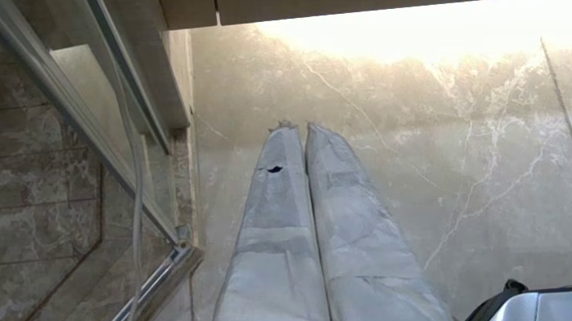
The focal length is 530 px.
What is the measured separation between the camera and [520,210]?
30.12 inches

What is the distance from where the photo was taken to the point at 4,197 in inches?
28.19

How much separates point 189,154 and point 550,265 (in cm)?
52.3

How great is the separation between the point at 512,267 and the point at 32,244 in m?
0.66

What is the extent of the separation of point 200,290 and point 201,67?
352 mm

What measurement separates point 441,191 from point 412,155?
0.07 meters

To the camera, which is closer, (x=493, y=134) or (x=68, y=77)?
(x=68, y=77)

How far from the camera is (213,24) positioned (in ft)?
2.01

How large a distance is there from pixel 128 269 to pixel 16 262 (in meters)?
0.15

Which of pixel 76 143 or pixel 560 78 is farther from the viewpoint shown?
pixel 560 78

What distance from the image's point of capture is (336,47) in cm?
85.4

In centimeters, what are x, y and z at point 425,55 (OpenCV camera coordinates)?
(21.7, -16.7, 85.4)

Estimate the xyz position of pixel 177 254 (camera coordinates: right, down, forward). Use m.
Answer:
(-0.147, 0.124, 0.676)

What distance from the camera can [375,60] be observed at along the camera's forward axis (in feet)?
2.79

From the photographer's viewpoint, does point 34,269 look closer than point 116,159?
No

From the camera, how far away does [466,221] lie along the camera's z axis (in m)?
0.76

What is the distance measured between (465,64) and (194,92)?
0.43 metres

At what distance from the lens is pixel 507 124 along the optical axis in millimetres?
815

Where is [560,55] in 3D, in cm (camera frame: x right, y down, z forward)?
(43.1, -16.7, 86.2)

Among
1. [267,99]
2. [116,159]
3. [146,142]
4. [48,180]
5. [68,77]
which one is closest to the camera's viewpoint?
[68,77]

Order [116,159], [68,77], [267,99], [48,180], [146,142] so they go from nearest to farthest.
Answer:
[68,77] < [116,159] < [146,142] < [48,180] < [267,99]

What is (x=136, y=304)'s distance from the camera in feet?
2.13

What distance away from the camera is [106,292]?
66.9cm
